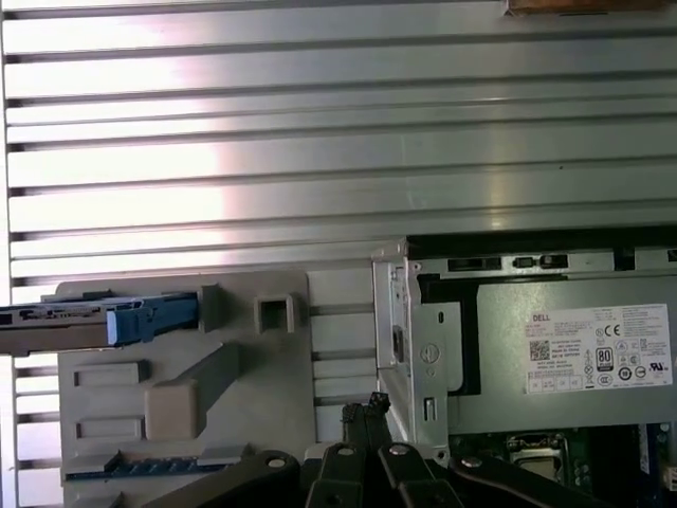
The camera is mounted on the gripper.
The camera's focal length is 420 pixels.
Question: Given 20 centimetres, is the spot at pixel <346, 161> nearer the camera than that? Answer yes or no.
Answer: No.

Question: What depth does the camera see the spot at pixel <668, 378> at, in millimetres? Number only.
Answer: 215

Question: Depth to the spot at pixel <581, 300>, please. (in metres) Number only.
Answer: 0.214

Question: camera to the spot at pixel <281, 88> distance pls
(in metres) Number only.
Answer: 0.373

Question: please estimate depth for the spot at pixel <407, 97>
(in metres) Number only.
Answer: 0.375

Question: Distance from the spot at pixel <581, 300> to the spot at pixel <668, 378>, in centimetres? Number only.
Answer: 6.1

